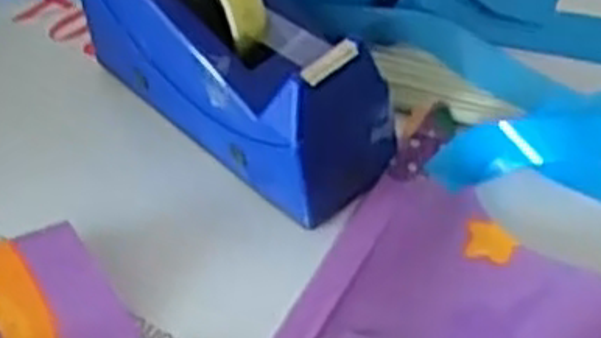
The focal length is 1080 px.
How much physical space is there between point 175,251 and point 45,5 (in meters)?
0.218

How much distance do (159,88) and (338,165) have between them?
0.130 m

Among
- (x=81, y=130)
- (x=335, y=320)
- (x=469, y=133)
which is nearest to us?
(x=335, y=320)

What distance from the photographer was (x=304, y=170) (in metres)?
0.550

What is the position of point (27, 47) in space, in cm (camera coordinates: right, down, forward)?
(-18.0, -8.0, 71.5)

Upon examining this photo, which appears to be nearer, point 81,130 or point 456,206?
point 456,206

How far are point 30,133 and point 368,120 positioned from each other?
0.233m

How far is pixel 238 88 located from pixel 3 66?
0.208 metres

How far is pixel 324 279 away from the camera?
22.01 inches

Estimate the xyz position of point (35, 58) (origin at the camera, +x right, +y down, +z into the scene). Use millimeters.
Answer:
(-174, -72, 710)

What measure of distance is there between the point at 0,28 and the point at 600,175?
0.400 meters

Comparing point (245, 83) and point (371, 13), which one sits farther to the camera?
point (371, 13)

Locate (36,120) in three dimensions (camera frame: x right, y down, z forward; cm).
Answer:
(-16.5, -3.0, 68.0)

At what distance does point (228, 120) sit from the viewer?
1.887 ft

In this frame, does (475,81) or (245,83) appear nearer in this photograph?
(245,83)

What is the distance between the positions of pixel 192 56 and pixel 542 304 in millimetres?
222

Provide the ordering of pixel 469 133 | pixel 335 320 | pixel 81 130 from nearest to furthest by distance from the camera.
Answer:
1. pixel 335 320
2. pixel 469 133
3. pixel 81 130

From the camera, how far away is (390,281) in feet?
1.809

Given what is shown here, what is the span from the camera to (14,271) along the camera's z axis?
56.5 cm

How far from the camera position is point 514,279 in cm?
54.6

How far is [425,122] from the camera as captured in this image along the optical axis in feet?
2.037

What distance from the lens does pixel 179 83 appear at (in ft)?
1.965

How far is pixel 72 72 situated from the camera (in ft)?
2.310
